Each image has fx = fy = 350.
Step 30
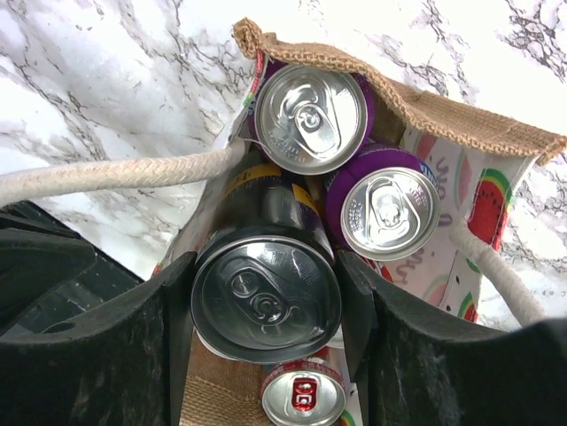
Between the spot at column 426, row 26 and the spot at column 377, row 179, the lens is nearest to the spot at column 377, row 179.
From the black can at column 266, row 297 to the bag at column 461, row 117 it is 14.8 centimetres.
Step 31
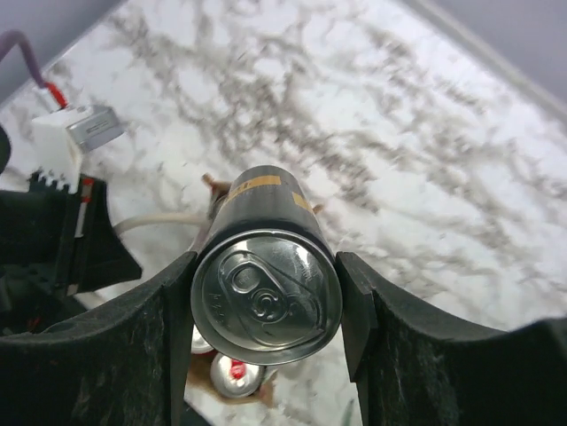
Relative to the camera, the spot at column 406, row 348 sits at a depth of 3.3 centimetres.
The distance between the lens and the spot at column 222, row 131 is 54.6 centimetres.
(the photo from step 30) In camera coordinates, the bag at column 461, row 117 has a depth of 18.7 centimetres.
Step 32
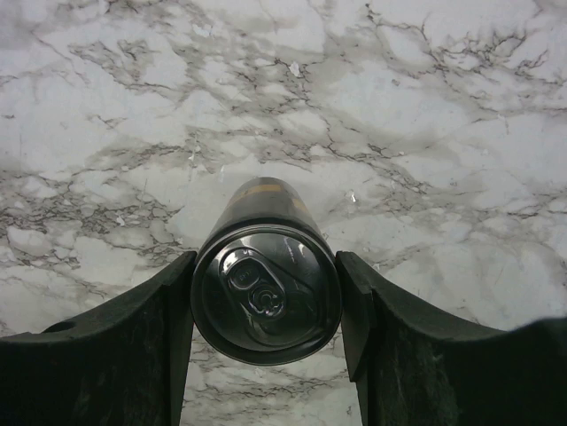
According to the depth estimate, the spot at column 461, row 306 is 33.8 centimetres from the camera.
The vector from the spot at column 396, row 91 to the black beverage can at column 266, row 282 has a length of 25.2 centimetres.
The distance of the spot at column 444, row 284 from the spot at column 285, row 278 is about 26.2 centimetres.
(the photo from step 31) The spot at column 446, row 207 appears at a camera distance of 53.9 centimetres.
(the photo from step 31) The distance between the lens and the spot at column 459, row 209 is 53.9 centimetres.
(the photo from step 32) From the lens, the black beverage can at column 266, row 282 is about 12.5 centimetres away.
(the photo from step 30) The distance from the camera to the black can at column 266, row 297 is 11.5 centimetres.
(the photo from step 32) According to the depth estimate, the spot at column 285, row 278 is 12.6 centimetres from the camera.
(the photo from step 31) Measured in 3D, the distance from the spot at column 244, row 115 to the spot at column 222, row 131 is 4.3 centimetres.
